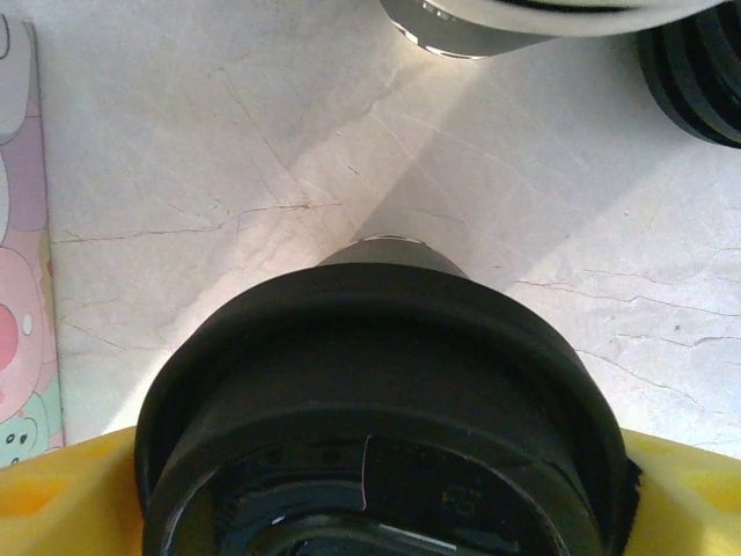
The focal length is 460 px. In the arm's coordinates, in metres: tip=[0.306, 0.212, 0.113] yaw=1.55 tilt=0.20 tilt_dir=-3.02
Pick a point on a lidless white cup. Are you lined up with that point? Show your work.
Lidless white cup: at (510, 21)
Spot straight below the gripper: (372, 451)
Offset right in the image ≈ 0.020 m
Offset up in the image ≈ 0.075 m
Image right, in the arm's axes = (cos(yaw), sin(yaw)) = (cos(1.55), sin(1.55)) = (0.021, 1.000)
Image up, in the arm's axes = (-sin(yaw), cos(yaw)) = (-1.000, 0.021)
Move = offset right · image right + offset up · image up = 0.020 · (0.021, 1.000) + 0.075 · (-1.000, 0.021) = (-0.075, 0.022) m
New position = tip + move = (0.306, 0.212) + (-0.075, 0.022) = (0.231, 0.234) m
Distance to move = √((-0.075)² + 0.022²) = 0.078 m
Lined up (within 0.02 m)? 0.078 ≥ 0.02, so no
